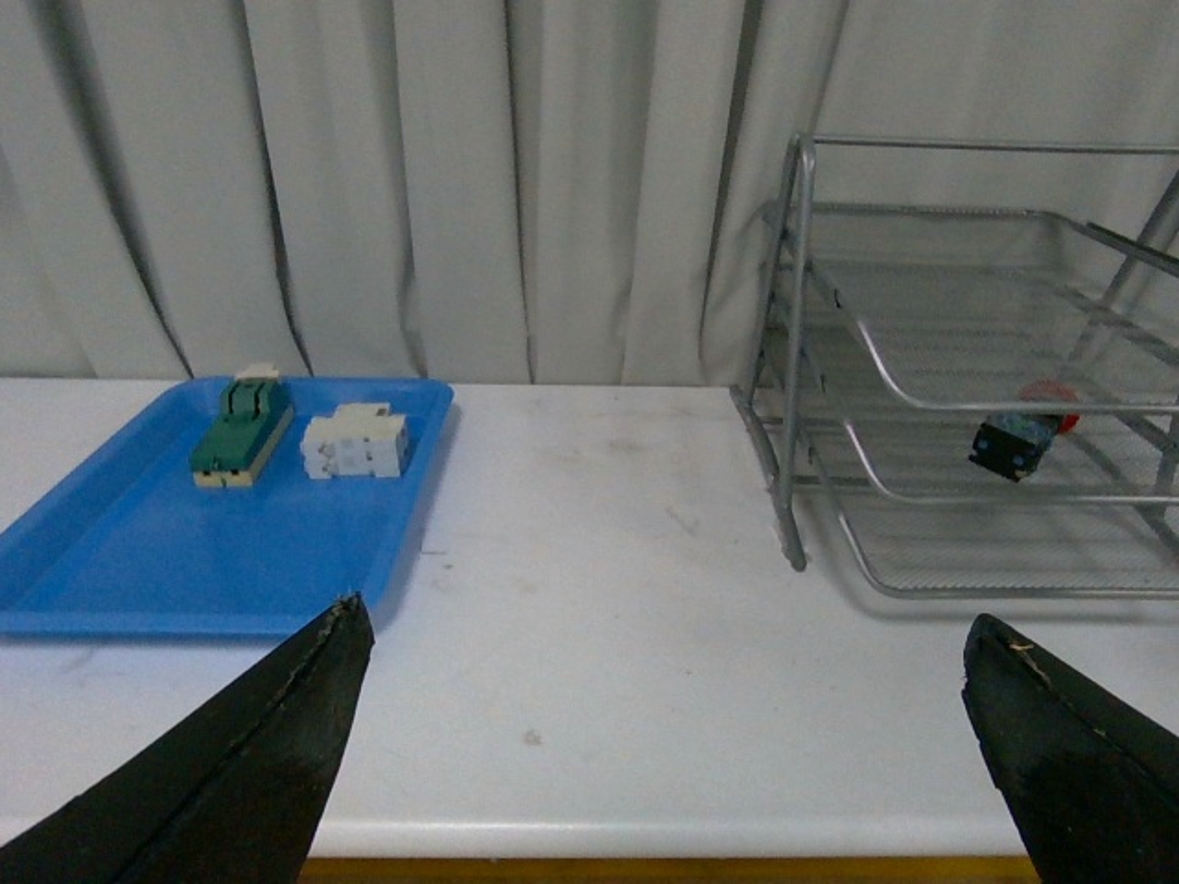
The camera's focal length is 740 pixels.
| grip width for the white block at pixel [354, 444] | 8.3 cm. |
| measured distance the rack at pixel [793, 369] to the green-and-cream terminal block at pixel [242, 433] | 43.8 cm. |
